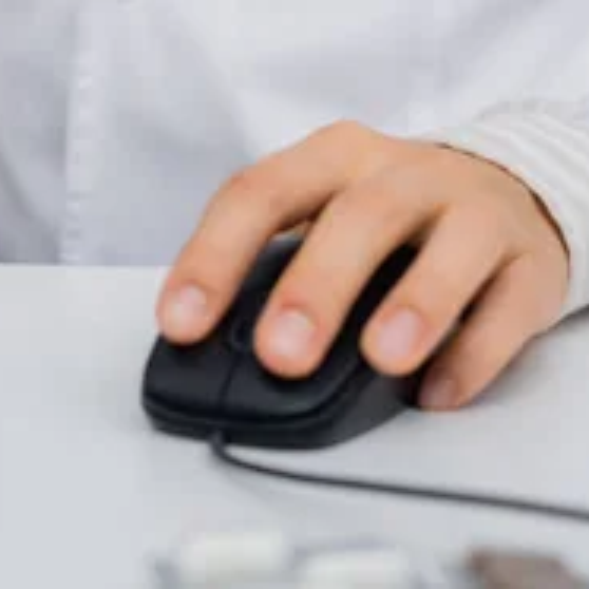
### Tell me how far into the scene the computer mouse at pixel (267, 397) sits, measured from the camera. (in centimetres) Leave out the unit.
89.6

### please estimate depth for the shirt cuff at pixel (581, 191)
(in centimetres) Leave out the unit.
98.4

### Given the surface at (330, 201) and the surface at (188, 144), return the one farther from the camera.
surface at (188, 144)

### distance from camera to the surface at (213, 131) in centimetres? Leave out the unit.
123.5

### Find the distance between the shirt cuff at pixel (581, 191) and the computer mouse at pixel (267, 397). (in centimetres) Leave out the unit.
14.6

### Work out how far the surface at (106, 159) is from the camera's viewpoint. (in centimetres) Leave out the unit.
124.9

